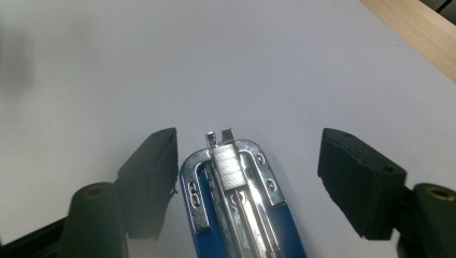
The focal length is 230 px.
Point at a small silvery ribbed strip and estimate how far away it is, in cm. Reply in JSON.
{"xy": [225, 160], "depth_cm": 12.3}
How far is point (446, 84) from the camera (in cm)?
19.2
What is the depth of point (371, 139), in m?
0.167
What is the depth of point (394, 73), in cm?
19.9
